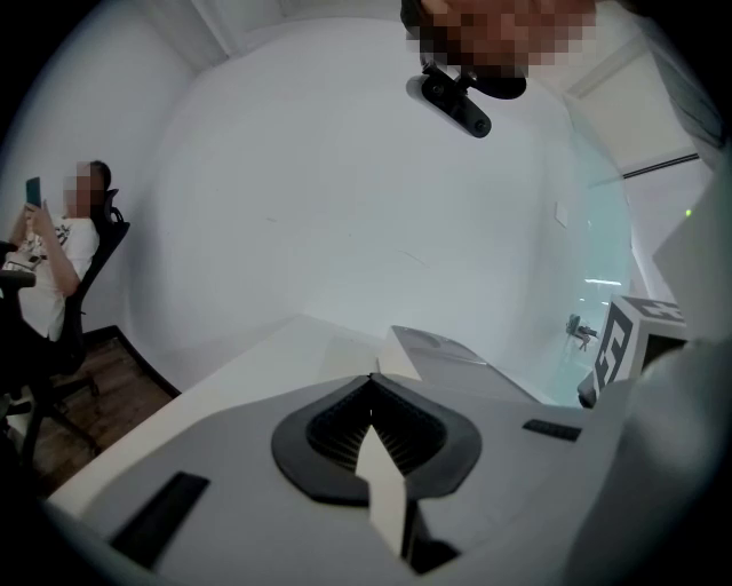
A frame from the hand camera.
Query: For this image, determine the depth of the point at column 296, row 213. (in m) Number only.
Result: 0.472
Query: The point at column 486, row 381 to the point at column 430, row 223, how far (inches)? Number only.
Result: 16.9
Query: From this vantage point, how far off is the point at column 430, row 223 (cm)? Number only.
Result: 47.5
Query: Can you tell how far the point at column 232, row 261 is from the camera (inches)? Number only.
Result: 19.3
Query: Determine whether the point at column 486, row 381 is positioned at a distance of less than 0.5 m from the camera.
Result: yes
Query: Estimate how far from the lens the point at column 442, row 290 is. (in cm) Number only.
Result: 50.4
